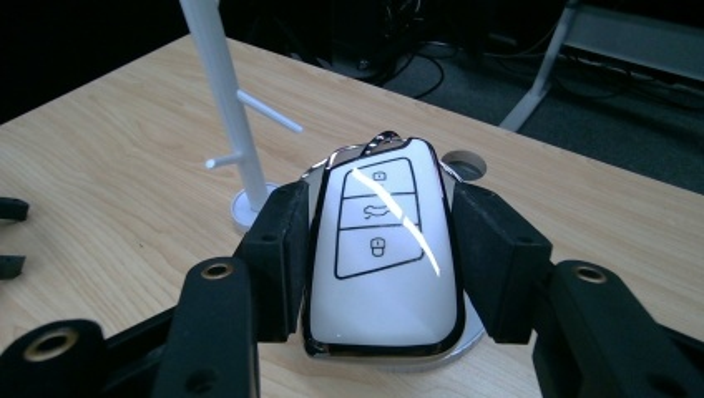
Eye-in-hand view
> Please estimate how far the white car key fob at pixel <382, 252> lies from the surface at <85, 261>.
From the white car key fob at pixel <382, 252> to the surface at <85, 261> it is 355mm.
> Please estimate how far the post at pixel <224, 116> lies from the surface at <143, 40>.
The vector from the post at pixel <224, 116> to the surface at <143, 40> has a length of 686mm.
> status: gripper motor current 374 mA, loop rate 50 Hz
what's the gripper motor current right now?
The gripper motor current is 374 mA.
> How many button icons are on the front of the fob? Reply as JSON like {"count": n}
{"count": 3}
> Find the distance between the surface at <188, 209> and the camera.
The distance from the camera to the surface at <188, 209> comes out to 371mm.
> Judge whether the surface at <268, 40> lies more than 1000mm away from the camera.
yes
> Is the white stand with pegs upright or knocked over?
The white stand is upright.
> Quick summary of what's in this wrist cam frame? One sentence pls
A black two-jaw gripper is around a white car key fob with dark, shiny trim, above a light wood-grain desk with a white pegged stand behind it.
